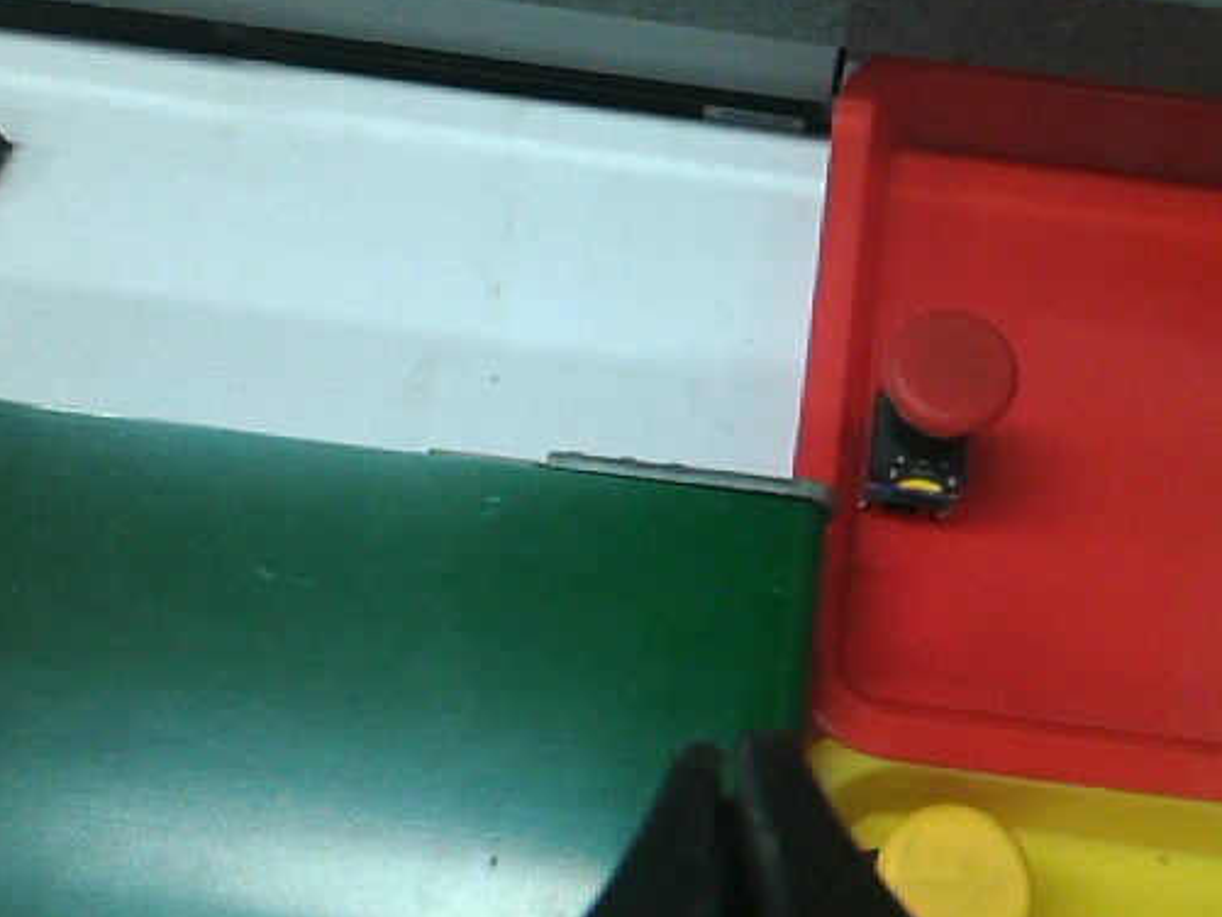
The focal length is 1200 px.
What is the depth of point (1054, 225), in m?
0.439
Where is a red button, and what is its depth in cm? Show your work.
Location: (947, 369)
Edges: (884, 375), (1015, 375)
Apparent span = 1015 − 884 = 131 px
Physical span ≈ 3.6 cm
Depth = focal length × physical span ÷ apparent span = 1200 × 3.6 ÷ 131 = 33.0 cm
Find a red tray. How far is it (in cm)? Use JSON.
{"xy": [1218, 571], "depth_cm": 39.2}
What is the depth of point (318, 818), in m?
0.291
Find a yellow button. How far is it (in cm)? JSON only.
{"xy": [954, 864], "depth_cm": 28.3}
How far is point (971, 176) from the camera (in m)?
0.445
